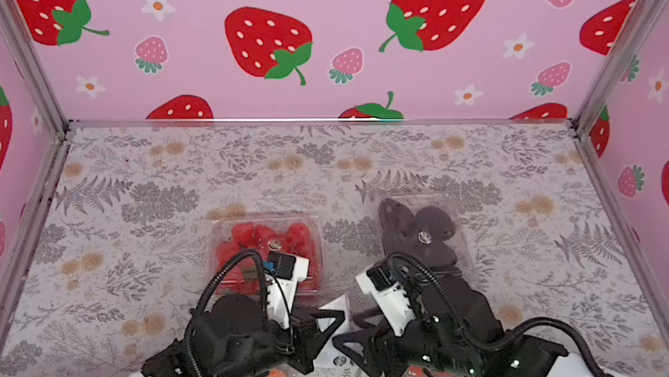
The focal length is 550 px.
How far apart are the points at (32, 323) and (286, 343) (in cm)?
50.8
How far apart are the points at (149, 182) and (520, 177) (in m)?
0.770
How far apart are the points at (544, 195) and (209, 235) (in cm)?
68.0
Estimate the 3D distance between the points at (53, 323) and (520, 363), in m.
0.740
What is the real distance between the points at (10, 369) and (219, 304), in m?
0.492
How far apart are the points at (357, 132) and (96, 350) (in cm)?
68.8
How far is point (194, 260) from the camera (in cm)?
102.0
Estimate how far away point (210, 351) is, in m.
0.590
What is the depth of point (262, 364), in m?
0.671
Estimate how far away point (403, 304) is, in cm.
70.5
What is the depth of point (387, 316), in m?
0.700
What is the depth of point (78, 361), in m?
0.900
